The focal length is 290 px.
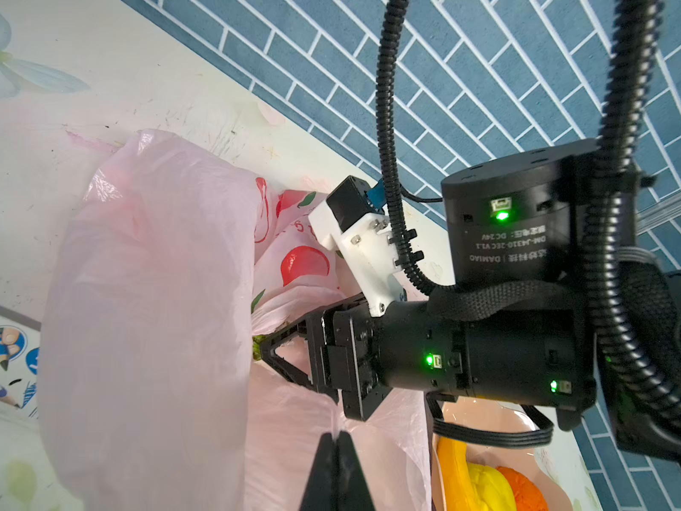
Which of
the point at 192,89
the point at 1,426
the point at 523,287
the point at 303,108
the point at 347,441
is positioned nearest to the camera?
the point at 347,441

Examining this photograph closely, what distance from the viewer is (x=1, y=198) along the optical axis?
222mm

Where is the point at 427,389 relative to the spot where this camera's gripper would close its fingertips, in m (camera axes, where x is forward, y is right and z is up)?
(0.054, 0.046, -0.009)

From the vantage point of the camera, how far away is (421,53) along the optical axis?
0.486m

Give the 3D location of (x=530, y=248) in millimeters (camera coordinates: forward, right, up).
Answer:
(121, 79, 2)

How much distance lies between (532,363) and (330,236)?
0.125m

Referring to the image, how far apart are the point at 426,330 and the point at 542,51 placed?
548 mm

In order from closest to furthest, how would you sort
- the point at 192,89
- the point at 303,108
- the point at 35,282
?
the point at 35,282, the point at 192,89, the point at 303,108

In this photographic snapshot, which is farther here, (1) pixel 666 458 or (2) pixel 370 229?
(2) pixel 370 229

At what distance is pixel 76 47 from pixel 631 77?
0.491 metres

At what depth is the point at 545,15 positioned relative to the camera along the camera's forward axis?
1.466ft

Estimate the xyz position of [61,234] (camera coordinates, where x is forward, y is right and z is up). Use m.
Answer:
(0.233, -0.229, 0.016)

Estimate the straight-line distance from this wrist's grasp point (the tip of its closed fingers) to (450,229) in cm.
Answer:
9.8

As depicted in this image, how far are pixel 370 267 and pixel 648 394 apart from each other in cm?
12.7

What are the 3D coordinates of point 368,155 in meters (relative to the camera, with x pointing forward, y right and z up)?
(0.617, 0.059, 0.194)

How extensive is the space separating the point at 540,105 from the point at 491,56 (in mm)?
135

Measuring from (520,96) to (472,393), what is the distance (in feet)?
1.865

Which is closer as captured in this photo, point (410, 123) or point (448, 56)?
point (448, 56)

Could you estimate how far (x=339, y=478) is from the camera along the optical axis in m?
0.069

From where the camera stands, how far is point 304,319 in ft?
0.588

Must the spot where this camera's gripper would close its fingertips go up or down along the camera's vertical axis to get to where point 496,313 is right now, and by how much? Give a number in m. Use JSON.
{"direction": "up", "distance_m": 0.031}

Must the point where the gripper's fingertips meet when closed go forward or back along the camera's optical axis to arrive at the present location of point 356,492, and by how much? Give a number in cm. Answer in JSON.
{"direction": "back", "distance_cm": 2.7}

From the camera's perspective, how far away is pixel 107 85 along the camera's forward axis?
33.7 cm

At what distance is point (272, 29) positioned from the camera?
0.469 metres

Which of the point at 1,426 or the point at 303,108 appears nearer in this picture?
the point at 1,426

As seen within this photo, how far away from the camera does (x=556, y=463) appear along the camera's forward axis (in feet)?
1.714

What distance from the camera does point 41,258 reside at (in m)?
0.217
